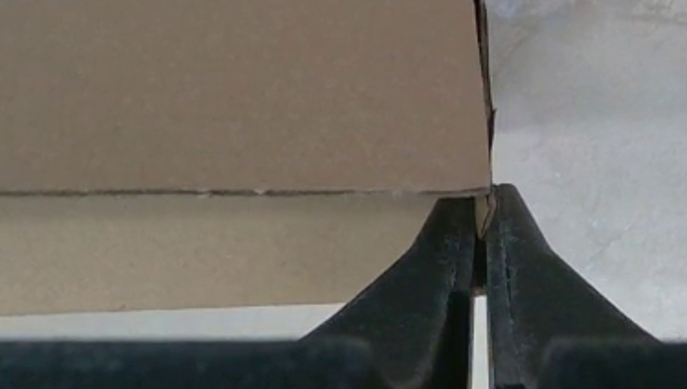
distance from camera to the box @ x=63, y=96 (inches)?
6.3 in
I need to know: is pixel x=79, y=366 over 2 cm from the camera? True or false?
True
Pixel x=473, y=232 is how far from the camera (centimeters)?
11.8 cm
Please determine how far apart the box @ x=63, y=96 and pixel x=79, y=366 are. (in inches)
5.2 in
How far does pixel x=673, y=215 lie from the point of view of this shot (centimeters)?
34.2 cm
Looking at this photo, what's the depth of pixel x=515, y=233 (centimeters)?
11.2 cm
